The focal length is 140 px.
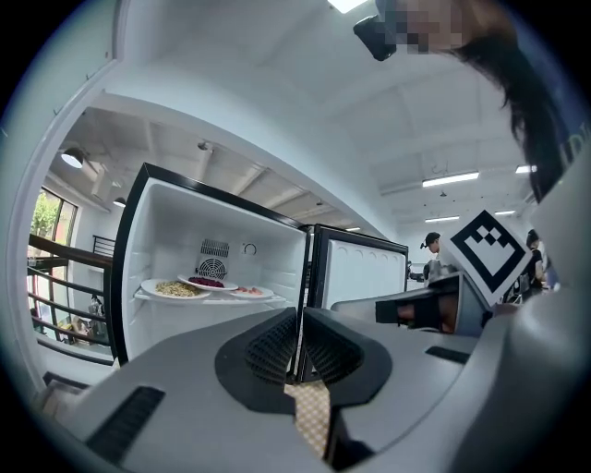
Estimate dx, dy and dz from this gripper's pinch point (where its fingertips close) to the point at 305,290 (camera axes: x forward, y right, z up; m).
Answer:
(0.268, 0.013, -0.094)

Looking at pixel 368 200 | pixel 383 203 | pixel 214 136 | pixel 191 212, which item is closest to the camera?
pixel 191 212

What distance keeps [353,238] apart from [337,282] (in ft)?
0.454

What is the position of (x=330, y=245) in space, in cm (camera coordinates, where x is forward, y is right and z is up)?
(37.2, 8.8, -2.0)

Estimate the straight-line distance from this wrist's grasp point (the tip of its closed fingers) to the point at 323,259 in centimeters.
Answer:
25.7

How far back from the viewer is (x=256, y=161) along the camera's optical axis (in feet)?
4.551

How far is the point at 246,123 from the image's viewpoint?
112.7 cm

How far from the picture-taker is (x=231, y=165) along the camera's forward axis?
333.0cm

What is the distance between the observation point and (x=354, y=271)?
392 mm

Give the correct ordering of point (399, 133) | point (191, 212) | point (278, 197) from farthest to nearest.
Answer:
point (278, 197)
point (399, 133)
point (191, 212)

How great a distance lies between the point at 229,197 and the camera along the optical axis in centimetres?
25.5

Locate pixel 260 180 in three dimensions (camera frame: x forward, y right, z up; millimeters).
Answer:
(3904, -1098, 1714)

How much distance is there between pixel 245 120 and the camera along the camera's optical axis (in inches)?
43.96

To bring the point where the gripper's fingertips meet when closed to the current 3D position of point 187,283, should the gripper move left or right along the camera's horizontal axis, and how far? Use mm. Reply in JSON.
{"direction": "left", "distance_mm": 241}

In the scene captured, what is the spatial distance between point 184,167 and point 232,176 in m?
1.383

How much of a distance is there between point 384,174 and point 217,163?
4.437 meters

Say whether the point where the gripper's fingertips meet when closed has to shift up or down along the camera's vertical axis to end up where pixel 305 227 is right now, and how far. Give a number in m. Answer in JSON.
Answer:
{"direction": "up", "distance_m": 0.083}

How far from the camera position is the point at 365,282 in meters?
0.398

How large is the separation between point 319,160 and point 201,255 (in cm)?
202.1

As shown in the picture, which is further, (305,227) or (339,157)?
(339,157)

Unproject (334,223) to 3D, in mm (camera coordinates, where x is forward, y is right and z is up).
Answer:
(5218, 1413, 575)

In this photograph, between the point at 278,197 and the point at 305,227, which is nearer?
the point at 305,227

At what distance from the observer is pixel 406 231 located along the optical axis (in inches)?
193.23

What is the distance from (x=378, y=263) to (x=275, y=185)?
4.077 metres

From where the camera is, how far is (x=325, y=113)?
6.524 feet

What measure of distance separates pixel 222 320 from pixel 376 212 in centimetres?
384.2

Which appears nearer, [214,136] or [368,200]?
[214,136]
